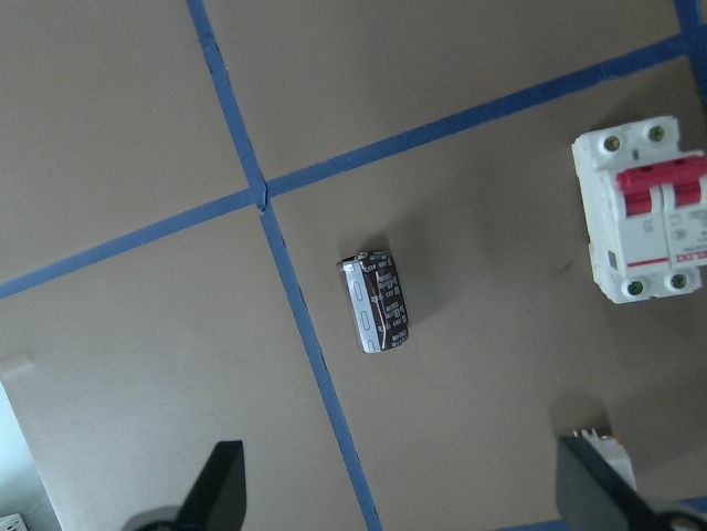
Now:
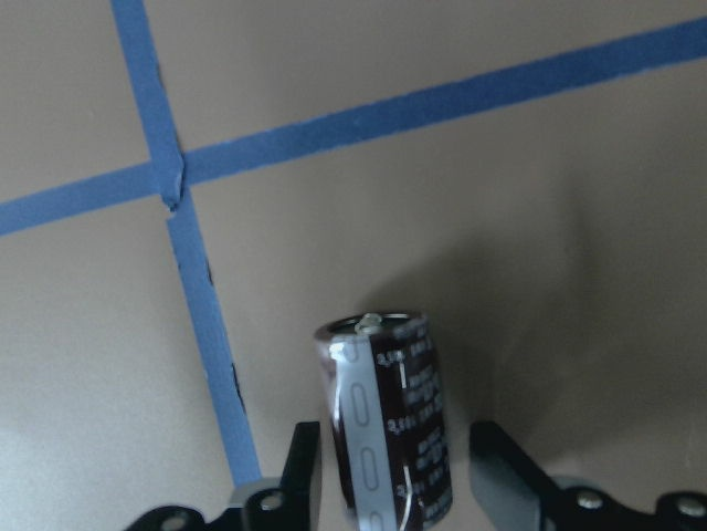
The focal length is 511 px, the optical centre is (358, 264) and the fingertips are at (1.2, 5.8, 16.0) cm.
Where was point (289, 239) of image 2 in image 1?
[321, 220]
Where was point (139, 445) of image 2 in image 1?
[254, 332]
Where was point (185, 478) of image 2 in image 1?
[278, 347]
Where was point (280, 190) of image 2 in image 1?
[314, 197]
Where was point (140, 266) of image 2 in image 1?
[248, 240]
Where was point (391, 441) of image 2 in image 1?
[373, 306]
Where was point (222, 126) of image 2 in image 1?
[283, 167]
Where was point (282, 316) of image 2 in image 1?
[321, 258]
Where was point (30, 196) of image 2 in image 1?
[190, 210]
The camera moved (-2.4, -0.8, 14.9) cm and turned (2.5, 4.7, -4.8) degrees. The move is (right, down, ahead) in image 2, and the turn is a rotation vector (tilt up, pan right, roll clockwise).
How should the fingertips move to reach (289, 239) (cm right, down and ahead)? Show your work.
Match in image 1: (321, 220)
Lens distortion: small
With the camera's turn undone = (321, 220) rotated by (-2.5, -4.7, 4.8) degrees = (282, 237)
Parallax in x = 282 − 289 = -7 px, too small to triangulate
Depth ≈ 15.0 cm
Right of the camera = (x − centre x) × depth ÷ focal length = (289 − 358) × 15.0 ÷ 511 = -2.0 cm
Down from the camera = (y − centre y) × depth ÷ focal length = (239 − 264) × 15.0 ÷ 511 = -0.7 cm
Offset = (right, down, depth) − fingertips = (-2.0, -0.7, 15.0) − (1.2, 5.8, 16.0) = (-3.2, -6.5, -1.0) cm
Would the fingertips close on that exact spot? no
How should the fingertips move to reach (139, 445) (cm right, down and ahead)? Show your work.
Match in image 1: (254, 332)
Lens distortion: small
With the camera's turn undone = (254, 332) rotated by (-2.5, -4.7, 4.8) degrees = (202, 345)
Parallax in y = 345 − 445 = -100 px
Pixels from centre = 345 − 264 = 81 px
Depth = (focal length × move down − pixels from centre × move ahead) ÷ parallax = (511 × (-0.8) − 81 × 14.9) ÷ (-100) = (-408.8 − 1206.9) ÷ (-100) = -1615.7 ÷ (-100) = 16.2 cm
Right of the camera = (x − centre x) × depth ÷ focal length = (139 − 358) × 16.2 ÷ 511 = -6.9 cm
Down from the camera = (y − centre y) × depth ÷ focal length = (445 − 264) × 16.2 ÷ 511 = 5.7 cm
Offset = (right, down, depth) − fingertips = (-6.9, 5.7, 16.2) − (1.2, 5.8, 16.0) = (-8.1, -0.1, 0.2) cm
Would the fingertips close on that exact spot? no
